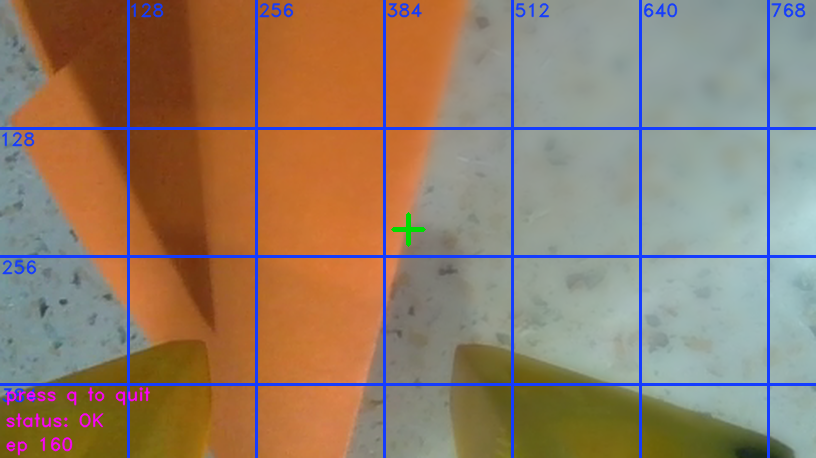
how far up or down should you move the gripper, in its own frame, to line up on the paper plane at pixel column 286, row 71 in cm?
3.3 centimeters up in the tool frame.

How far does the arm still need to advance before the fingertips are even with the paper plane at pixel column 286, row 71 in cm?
The paper plane at pixel column 286, row 71 is 3.4 centimeters ahead.

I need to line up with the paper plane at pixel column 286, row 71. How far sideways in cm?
Close to 0.7 centimeters to the left.

